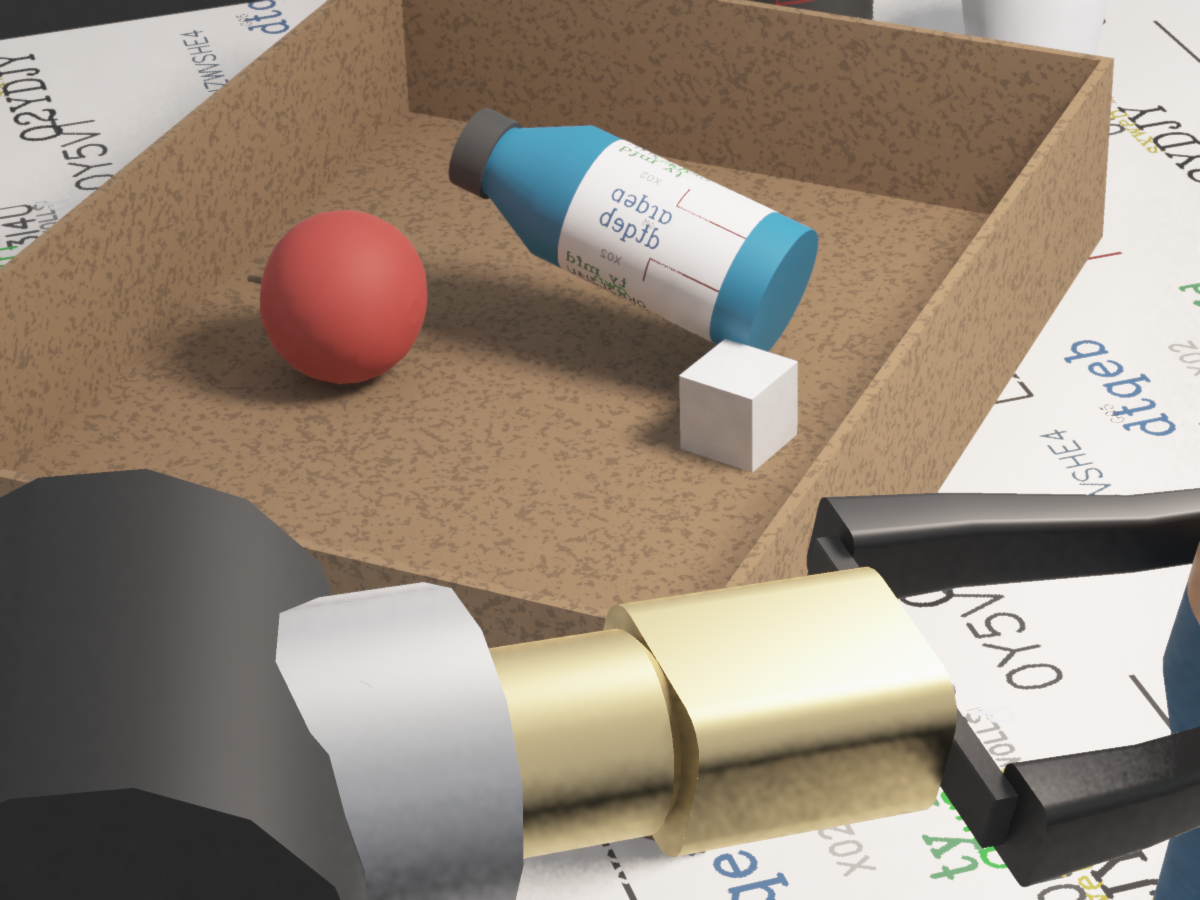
Does pixel [653, 97] appear closer to the camera than the bottle at [641, 226] in this picture? (yes/no)
=> No
For this image, determine the depth of pixel [188, 374]. Round it.
=> 115 centimeters
depth from camera for pixel [556, 349]
Round it.
=> 116 centimeters
how much further is pixel [366, 483] than pixel [273, 755] from the cam
Round it.
=> 51 centimeters
Camera-to-block at [738, 405] range? Round it.
=> 108 centimeters
Give me the direct distance from pixel [188, 374] to the block at [738, 405]. Round it.
=> 21 centimeters
What is the true 3D distance from pixel [586, 138] to the bottle at [641, 226]? Round it.
=> 4 centimeters
what depth is pixel [930, 599] at
Round it.
=> 103 centimeters
